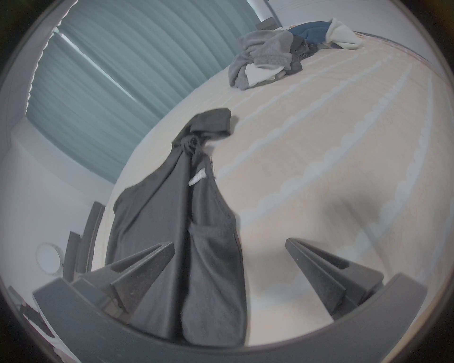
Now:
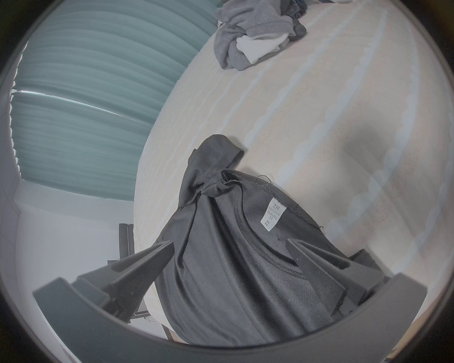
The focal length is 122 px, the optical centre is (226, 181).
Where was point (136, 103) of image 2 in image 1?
[153, 94]
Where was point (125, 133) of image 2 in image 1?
[132, 117]
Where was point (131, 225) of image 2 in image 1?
[105, 205]
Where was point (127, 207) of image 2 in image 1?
[107, 188]
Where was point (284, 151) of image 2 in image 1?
[244, 144]
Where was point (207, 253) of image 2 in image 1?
[159, 220]
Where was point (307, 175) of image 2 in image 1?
[254, 161]
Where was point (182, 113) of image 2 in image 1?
[187, 113]
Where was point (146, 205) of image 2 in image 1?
[126, 184]
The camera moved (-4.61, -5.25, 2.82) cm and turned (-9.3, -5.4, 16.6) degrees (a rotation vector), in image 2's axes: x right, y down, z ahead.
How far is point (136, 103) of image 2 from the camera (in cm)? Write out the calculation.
Match in image 1: (153, 94)
Lens distortion: too large to triangulate
Depth ≈ 99.6 cm
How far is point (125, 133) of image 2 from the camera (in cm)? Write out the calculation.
Match in image 1: (132, 117)
Lens distortion: too large to triangulate
Depth ≈ 117.6 cm
